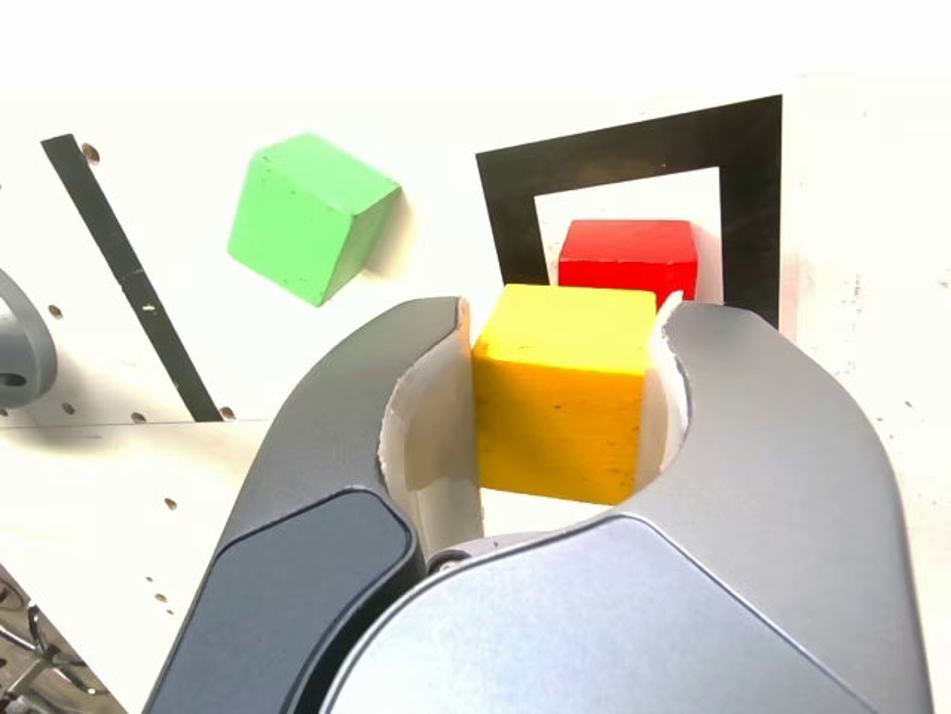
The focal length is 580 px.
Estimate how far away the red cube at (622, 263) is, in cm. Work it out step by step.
Physical span: about 4.0 cm
Endpoints: (559, 263), (699, 263)
Span in pixels = 699 - 559 = 140 px
Depth = focal length * physical span / span in pixels = 580 * 4.0 / 140 = 16.6 cm
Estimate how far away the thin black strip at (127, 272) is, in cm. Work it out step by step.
Physical span: about 14.9 cm
Endpoints: (55, 138), (207, 421)
Span in pixels = sqrt((207 - 55)^2 + (421 - 138)^2) = 321 px
Depth = focal length * physical span / span in pixels = 580 * 14.9 / 321 = 26.9 cm
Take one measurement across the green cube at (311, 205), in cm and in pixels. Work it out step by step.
Physical span: about 5.4 cm
Endpoints: (268, 278), (344, 150)
Span in pixels = sqrt((344 - 268)^2 + (278 - 150)^2) = 149 px
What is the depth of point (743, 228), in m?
0.194
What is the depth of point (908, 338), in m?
0.198
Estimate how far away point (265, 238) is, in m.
0.197
